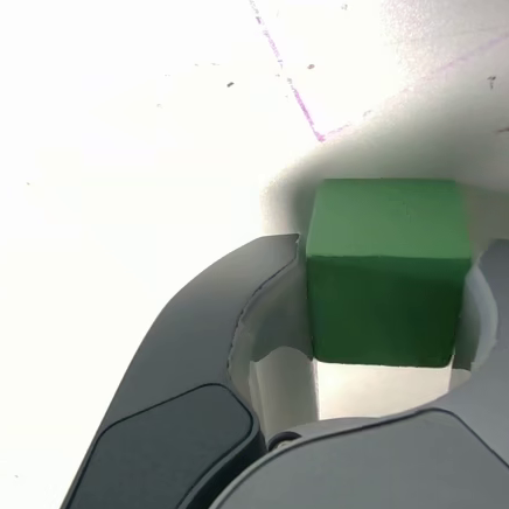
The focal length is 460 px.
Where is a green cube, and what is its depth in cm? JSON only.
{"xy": [388, 272], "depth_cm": 10.5}
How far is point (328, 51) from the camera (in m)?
0.116
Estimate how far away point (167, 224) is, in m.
0.159
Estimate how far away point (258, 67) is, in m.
0.121
